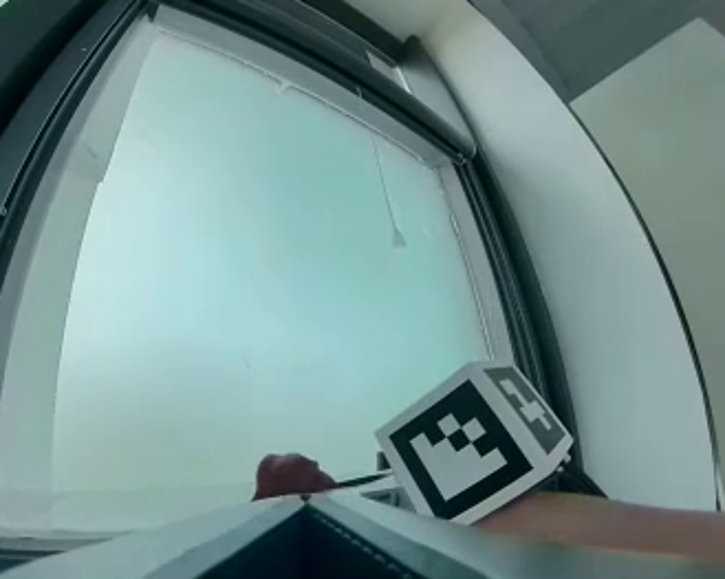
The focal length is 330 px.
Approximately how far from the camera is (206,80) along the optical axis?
471 mm

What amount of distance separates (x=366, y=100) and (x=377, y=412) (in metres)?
0.588

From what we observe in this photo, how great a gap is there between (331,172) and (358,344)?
1.017 feet

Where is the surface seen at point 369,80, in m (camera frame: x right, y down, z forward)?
(0.025, -0.415, 0.628)

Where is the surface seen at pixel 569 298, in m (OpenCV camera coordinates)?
(0.450, 0.009, 0.694)

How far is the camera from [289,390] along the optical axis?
0.338 meters

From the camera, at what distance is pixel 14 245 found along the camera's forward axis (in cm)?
17.0

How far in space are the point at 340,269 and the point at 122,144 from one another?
12.95 inches

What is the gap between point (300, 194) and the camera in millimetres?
491

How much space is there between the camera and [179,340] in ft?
0.923

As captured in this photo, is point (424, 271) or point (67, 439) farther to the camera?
point (424, 271)

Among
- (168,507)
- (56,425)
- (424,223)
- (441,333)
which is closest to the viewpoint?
(56,425)

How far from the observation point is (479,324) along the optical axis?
0.707 meters

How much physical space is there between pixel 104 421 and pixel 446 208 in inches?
32.29

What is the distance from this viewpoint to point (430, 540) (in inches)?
2.84

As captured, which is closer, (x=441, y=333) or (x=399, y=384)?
(x=399, y=384)

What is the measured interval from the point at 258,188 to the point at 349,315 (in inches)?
8.47

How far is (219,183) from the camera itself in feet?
1.304

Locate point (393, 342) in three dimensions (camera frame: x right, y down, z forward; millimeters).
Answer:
(46, 77, 489)

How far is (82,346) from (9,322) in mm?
65

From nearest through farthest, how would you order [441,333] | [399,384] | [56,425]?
[56,425]
[399,384]
[441,333]

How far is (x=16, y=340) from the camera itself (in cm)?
17.9

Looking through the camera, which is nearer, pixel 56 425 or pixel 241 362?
pixel 56 425
